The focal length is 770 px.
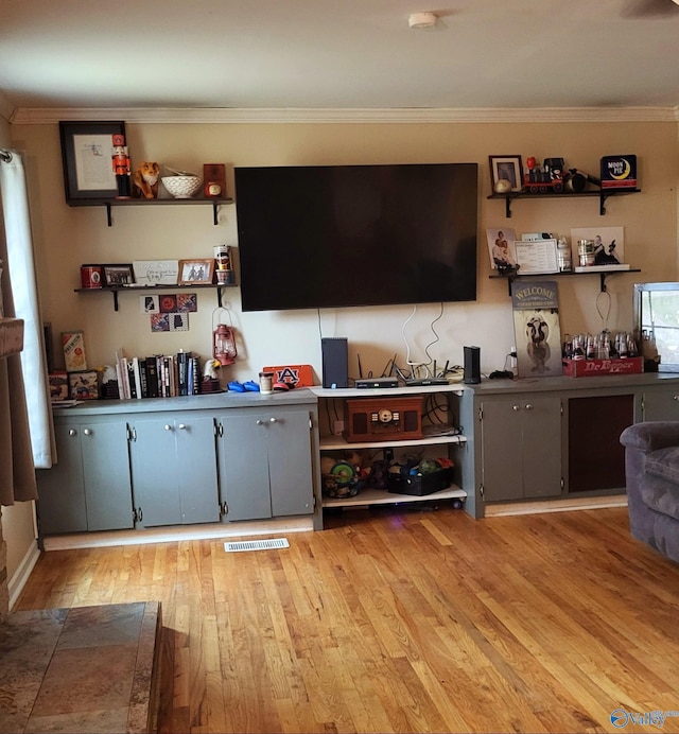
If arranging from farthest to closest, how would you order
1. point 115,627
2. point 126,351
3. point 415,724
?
point 126,351 > point 115,627 > point 415,724

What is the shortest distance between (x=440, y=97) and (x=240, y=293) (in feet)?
5.30

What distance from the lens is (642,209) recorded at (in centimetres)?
498

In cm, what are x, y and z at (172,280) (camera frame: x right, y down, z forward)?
(-98, -51, 451)

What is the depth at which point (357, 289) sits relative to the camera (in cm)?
458

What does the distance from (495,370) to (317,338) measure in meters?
1.15

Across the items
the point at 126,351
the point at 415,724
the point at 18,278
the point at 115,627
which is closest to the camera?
the point at 415,724

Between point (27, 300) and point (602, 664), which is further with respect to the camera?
point (27, 300)

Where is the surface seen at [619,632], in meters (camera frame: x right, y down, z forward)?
(1.09, 1.03, 3.00)

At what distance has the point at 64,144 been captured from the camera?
431 cm

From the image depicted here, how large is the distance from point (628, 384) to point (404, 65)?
2.21m

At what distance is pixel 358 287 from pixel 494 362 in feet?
3.40

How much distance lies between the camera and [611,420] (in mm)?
4523

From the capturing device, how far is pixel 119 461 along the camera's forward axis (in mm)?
4125

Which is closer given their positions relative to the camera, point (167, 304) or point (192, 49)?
point (192, 49)

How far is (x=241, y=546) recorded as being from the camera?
163 inches

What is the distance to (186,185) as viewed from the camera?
4.33 m

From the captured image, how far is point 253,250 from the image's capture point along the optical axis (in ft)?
14.6

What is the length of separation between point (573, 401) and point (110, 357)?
271 cm

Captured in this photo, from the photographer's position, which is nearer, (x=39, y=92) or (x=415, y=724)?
(x=415, y=724)

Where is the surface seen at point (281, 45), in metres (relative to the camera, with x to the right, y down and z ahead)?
(-0.25, -1.38, 3.31)

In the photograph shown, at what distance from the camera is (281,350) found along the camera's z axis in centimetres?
468

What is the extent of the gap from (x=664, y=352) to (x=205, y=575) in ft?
9.96
